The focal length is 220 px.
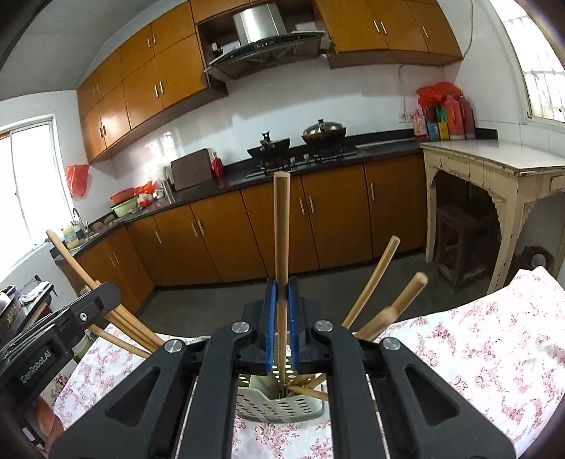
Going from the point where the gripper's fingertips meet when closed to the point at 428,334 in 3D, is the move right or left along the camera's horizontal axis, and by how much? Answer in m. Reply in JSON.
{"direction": "right", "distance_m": 0.243}

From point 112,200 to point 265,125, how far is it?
168.3cm

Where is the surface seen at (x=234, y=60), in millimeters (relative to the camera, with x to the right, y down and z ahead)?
(-317, -1116, 1094)

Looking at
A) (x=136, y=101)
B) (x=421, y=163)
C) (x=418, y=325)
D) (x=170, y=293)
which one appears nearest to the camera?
(x=418, y=325)

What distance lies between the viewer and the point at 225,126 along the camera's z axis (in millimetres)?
1687

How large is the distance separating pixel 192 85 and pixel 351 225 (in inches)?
58.57

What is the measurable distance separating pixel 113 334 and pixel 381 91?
2.172 metres

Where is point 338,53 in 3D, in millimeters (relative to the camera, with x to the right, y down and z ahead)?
(369, -1167, 1058)

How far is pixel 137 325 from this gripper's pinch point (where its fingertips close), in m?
0.138

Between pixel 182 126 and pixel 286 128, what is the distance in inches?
38.31

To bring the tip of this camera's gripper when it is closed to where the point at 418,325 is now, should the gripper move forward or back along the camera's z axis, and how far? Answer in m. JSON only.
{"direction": "forward", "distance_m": 0.167}

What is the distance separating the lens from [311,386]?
16.7cm

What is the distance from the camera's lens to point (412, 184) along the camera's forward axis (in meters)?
1.163

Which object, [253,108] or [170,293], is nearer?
[253,108]

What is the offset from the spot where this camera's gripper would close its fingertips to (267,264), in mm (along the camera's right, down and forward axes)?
(-104, 214, 1399)

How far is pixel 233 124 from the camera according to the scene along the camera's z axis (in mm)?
1670

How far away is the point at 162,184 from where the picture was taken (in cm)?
186.6

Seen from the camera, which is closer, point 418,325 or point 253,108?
point 418,325

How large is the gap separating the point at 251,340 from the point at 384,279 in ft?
4.568

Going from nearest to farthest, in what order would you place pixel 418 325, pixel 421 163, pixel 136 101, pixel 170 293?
pixel 418 325, pixel 421 163, pixel 136 101, pixel 170 293

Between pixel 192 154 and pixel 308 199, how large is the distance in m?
1.179

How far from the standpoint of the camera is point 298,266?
150.8 centimetres

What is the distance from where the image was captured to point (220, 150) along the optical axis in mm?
1773

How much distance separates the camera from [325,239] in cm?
139.6

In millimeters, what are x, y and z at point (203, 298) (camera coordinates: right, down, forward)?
(-621, 544, 1573)

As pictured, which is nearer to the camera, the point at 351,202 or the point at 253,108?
the point at 351,202

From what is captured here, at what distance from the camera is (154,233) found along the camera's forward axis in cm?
152.2
